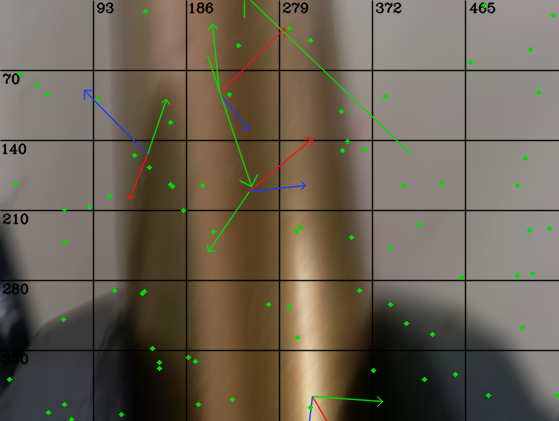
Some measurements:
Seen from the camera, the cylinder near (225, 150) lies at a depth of 3.3 inches.
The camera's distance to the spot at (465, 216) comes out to 5.2 inches.
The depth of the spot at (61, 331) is 3.3 inches.
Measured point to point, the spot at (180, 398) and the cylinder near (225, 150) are 1.0 inches apart.
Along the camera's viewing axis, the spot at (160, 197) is 3.3 inches out.
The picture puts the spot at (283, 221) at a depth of 3.3 inches.
